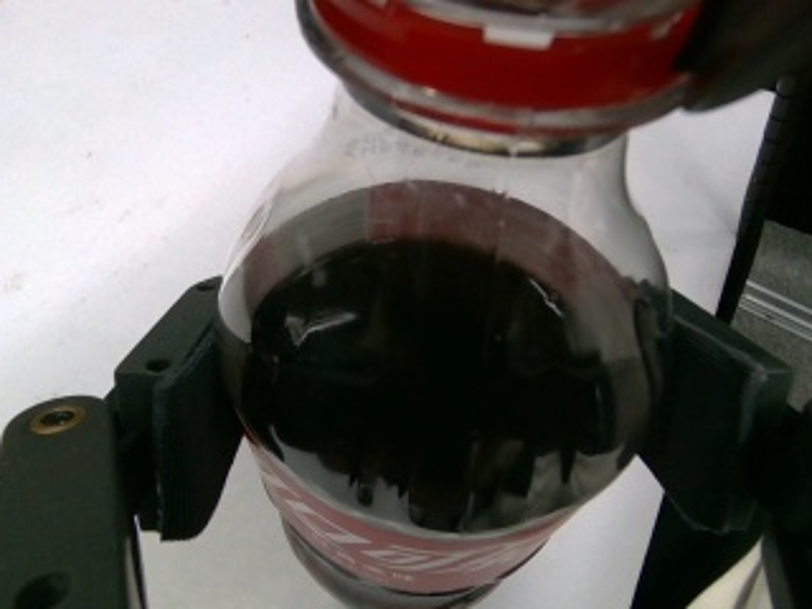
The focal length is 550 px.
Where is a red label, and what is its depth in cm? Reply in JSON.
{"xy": [409, 562], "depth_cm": 8.3}
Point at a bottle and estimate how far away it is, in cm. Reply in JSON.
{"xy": [447, 293], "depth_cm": 6.5}
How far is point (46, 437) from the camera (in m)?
0.066
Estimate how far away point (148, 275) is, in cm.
24.9
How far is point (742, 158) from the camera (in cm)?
33.6
